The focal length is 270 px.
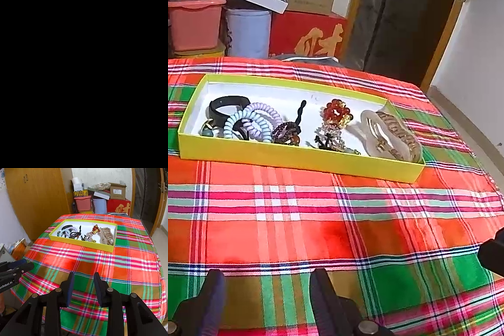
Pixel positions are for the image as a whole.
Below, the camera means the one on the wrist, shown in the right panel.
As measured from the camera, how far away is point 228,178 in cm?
25.1

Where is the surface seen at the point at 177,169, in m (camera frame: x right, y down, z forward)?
(-0.158, -0.002, 0.238)

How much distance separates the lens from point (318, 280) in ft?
0.341

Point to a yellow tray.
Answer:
[298,160]

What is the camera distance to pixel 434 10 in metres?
1.787

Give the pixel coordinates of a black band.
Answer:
(226, 103)

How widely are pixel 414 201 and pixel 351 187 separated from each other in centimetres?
8.1

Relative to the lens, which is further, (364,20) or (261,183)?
(364,20)

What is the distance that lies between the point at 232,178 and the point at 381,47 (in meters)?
2.006

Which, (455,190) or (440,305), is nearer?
(440,305)

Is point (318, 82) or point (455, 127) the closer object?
point (318, 82)

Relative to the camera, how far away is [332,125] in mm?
362

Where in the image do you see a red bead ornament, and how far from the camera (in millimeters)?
(336, 114), 368 millimeters

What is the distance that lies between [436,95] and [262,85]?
6.662ft

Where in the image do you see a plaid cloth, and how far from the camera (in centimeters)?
(272, 223), 23.0 centimeters

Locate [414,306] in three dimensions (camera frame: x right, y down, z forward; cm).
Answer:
(7.7, 11.8, 21.4)

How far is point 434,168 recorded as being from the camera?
378mm

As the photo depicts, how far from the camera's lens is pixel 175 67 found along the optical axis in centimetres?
39.8

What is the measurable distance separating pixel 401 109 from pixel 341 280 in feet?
1.199

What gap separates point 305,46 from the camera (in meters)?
1.229

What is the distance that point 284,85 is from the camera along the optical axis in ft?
1.234
